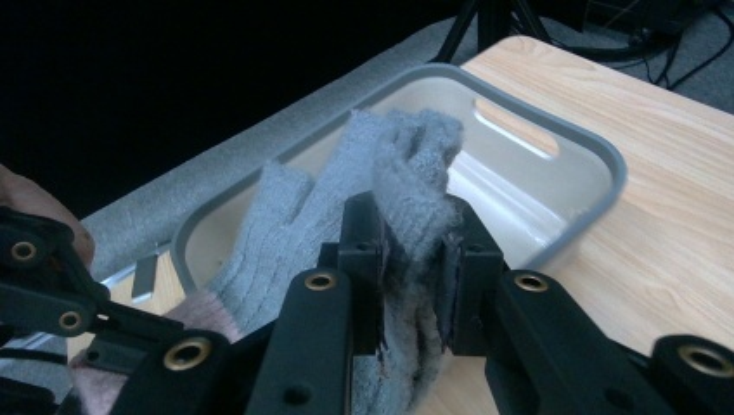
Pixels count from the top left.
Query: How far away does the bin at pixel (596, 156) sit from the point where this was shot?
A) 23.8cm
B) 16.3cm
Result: A)
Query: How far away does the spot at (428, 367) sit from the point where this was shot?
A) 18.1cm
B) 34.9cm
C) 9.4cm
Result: C)
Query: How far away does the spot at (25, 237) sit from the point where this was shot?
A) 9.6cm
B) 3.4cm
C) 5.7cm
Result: A)
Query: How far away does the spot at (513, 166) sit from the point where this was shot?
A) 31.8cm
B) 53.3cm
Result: A)
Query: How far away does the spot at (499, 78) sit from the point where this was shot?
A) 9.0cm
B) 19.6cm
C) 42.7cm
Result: C)
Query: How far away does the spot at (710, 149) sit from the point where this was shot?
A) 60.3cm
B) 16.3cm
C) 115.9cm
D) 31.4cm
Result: D)
